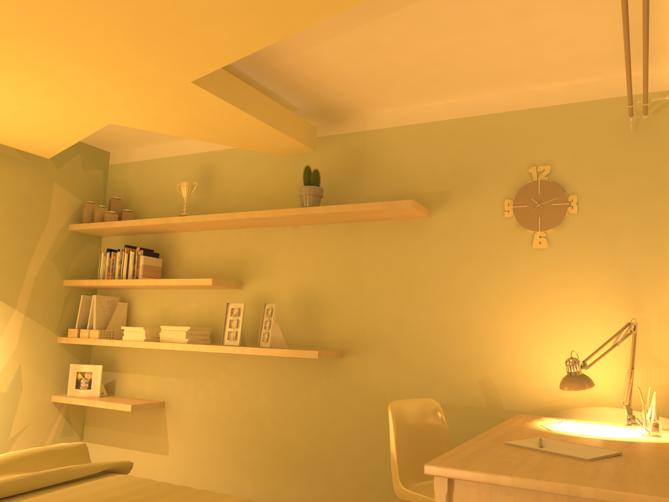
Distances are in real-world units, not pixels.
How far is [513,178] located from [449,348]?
0.97 m

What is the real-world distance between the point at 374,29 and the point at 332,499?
2506mm

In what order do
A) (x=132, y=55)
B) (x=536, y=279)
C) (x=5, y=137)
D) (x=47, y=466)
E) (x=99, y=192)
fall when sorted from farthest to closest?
(x=99, y=192) → (x=5, y=137) → (x=536, y=279) → (x=47, y=466) → (x=132, y=55)

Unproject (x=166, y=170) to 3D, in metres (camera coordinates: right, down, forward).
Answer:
(-1.22, -0.58, 4.32)

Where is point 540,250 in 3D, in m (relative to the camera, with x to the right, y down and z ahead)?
(1.06, 0.00, 3.04)

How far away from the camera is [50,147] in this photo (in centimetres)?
371

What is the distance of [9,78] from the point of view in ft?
8.81

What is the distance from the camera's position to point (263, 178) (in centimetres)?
391

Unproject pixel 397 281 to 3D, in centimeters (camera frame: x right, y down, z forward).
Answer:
(36, 18, 337)

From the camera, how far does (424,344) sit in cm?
325

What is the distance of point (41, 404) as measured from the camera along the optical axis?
4.03 metres

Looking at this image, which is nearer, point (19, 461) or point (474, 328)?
point (19, 461)

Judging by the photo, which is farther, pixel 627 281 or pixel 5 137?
pixel 5 137

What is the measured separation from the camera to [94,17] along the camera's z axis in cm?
212

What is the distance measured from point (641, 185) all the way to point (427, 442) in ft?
5.25

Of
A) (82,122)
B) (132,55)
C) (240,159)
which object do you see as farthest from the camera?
(240,159)

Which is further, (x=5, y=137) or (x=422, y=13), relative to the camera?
(x=5, y=137)

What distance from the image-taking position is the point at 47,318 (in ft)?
13.5

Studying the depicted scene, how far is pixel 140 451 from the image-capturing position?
406cm

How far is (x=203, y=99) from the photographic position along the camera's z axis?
2840 millimetres

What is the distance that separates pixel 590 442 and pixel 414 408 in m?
0.81

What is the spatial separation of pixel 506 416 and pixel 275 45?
7.04 feet

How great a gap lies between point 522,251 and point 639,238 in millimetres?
546
